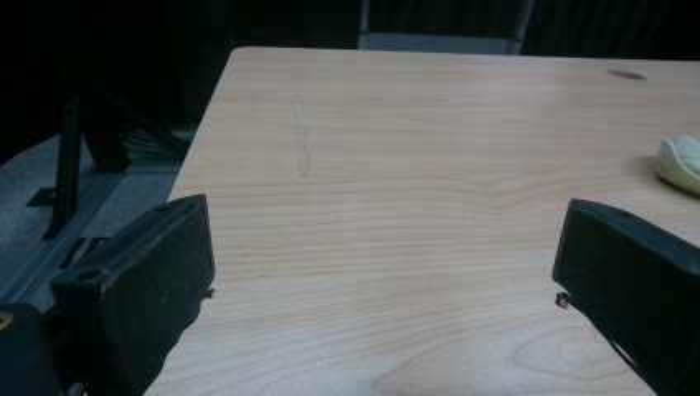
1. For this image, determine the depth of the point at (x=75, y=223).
112.8 cm
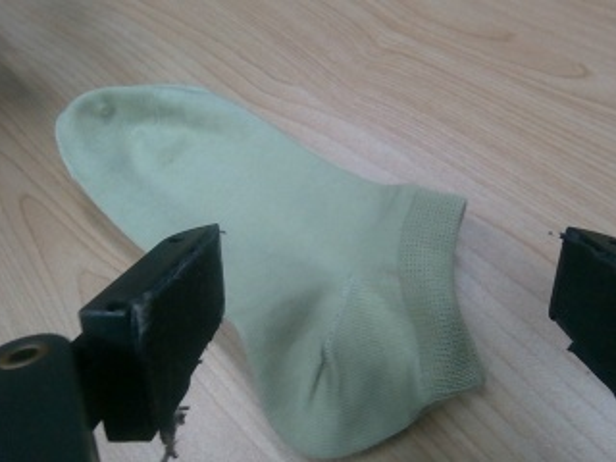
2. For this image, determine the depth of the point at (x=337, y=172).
17.4 cm
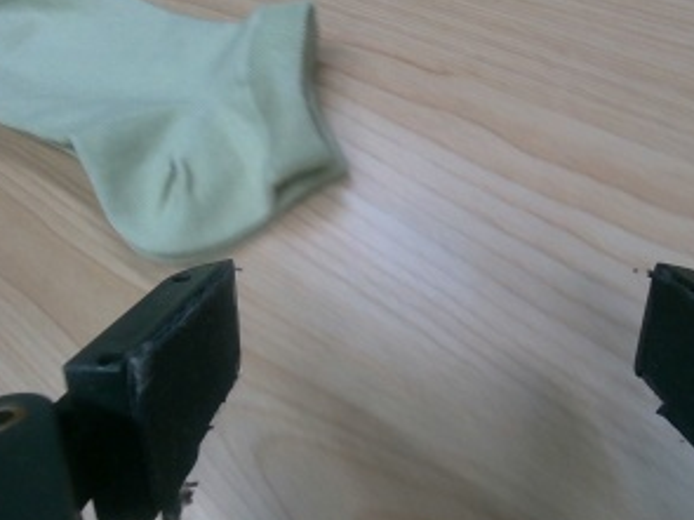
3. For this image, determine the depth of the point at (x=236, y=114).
16.9 cm
